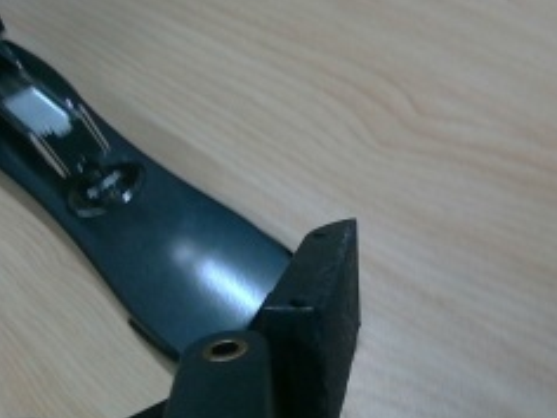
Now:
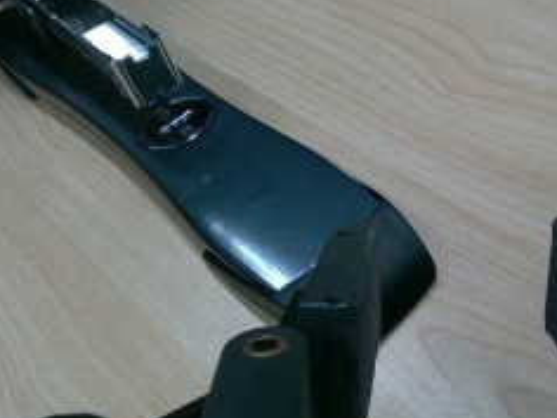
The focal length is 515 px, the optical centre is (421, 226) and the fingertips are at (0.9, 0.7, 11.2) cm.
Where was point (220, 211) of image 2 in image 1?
[146, 278]
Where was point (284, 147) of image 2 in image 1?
[211, 211]
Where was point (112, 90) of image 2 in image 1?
[36, 156]
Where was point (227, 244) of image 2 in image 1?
[151, 312]
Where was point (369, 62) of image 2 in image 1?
[304, 115]
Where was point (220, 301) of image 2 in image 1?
[145, 369]
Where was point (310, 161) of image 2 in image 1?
[236, 225]
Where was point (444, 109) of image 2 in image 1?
[374, 164]
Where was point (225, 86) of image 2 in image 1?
[159, 141]
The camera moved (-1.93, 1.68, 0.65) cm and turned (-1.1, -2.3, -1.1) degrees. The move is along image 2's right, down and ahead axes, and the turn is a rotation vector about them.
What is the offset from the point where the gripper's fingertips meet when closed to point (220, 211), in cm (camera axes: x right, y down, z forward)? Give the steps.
In image 1: (146, 278)
Lens distortion: small
Corrected for the turn = (146, 278) rotated by (1.1, 2.3, 1.1) degrees = (172, 262)
Shift in y = 262 - 211 = 51 px
Pixels from centre = 262 - 226 = 36 px
Depth = (focal length * move down - pixels from centre * move ahead) / shift = (515 * 1.68 - 36 * 0.65) / 51 = (865.2 - 23.4) / 51 = 841.8 / 51 = 16.5 cm
Right of the camera = (x - centre x) * depth / focal length = (220 - 421) * 16.5 / 515 = -6.4 cm
Down from the camera = (y - centre y) * depth / focal length = (211 - 226) * 16.5 / 515 = -0.5 cm
Offset = (right, down, depth) - fingertips = (-6.4, -0.5, 16.5) - (0.9, 0.7, 11.2) = (-7.3, -1.2, 5.3) cm
Between the fingers? no
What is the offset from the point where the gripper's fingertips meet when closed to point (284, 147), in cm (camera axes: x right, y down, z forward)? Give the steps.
In image 1: (211, 211)
Lens distortion: small
Corrected for the turn = (211, 211) rotated by (1.1, 2.3, 1.1) degrees = (235, 198)
Shift in y = 198 - 147 = 51 px
Pixels from centre = 198 - 226 = -28 px
Depth = (focal length * move down - pixels from centre * move ahead) / shift = (515 * 1.68 - (-28) * 0.65) / 51 = (865.2 - (-18.2)) / 51 = 883.4 / 51 = 17.3 cm
Right of the camera = (x - centre x) * depth / focal length = (284 - 421) * 17.3 / 515 = -4.6 cm
Down from the camera = (y - centre y) * depth / focal length = (147 - 226) * 17.3 / 515 = -2.7 cm
Offset = (right, down, depth) - fingertips = (-4.6, -2.7, 17.3) - (0.9, 0.7, 11.2) = (-5.5, -3.4, 6.1) cm
Between the fingers? no
